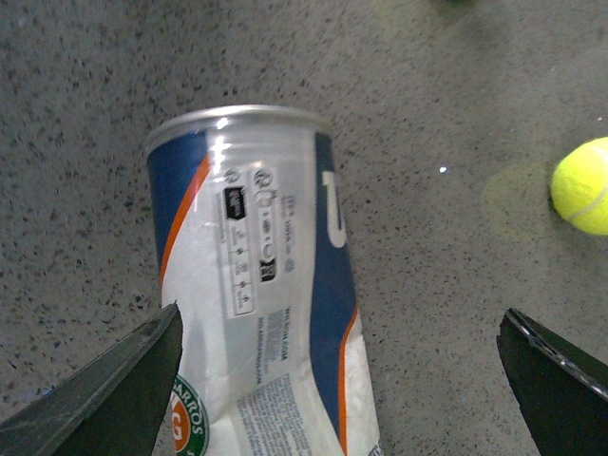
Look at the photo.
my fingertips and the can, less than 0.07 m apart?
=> yes
